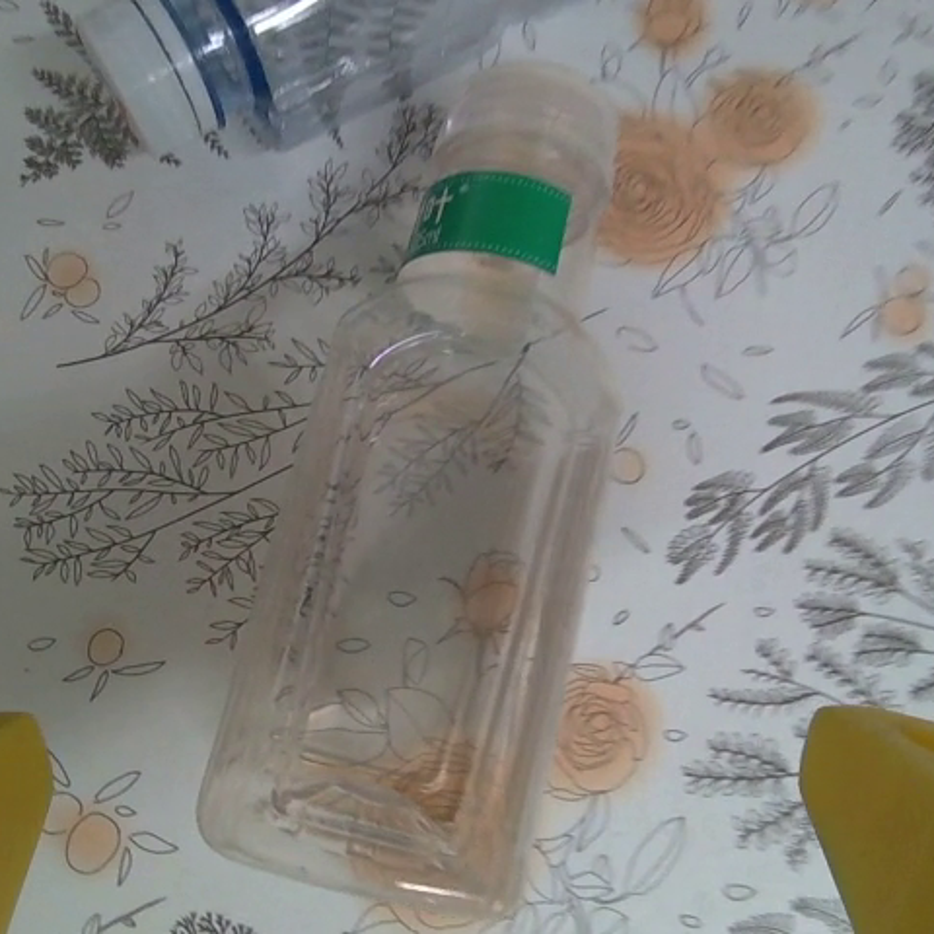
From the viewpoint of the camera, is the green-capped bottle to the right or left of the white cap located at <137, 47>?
right
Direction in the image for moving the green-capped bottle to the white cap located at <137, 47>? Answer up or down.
up
